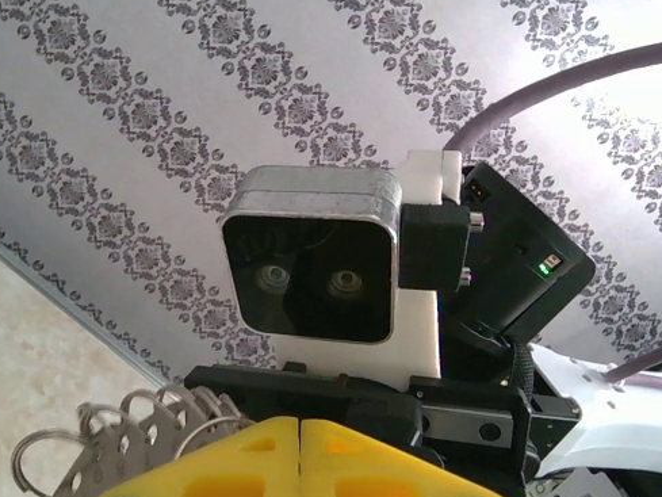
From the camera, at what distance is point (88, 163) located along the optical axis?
0.610 meters

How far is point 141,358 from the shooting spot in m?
0.710

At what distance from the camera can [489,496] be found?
0.222ft

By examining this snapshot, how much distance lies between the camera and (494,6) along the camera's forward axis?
585 millimetres

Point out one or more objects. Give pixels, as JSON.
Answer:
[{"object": "keyring", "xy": [122, 443]}]

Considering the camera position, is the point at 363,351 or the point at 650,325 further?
the point at 650,325

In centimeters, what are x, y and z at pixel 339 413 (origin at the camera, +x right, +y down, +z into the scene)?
(0.2, 4.8, 15.5)

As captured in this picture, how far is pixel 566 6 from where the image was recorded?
591 millimetres

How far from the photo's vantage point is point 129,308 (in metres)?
0.682

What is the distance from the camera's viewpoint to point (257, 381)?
161mm

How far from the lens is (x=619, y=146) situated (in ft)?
2.156

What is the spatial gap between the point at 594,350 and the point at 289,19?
1.971 feet

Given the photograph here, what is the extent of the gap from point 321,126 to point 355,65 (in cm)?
7.6

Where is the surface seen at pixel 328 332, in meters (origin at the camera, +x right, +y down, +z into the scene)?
(-0.001, 0.023, 0.149)

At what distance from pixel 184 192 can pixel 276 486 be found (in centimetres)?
59.9

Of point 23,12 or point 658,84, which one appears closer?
point 23,12

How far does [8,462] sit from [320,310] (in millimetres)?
395

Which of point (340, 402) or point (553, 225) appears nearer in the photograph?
point (340, 402)
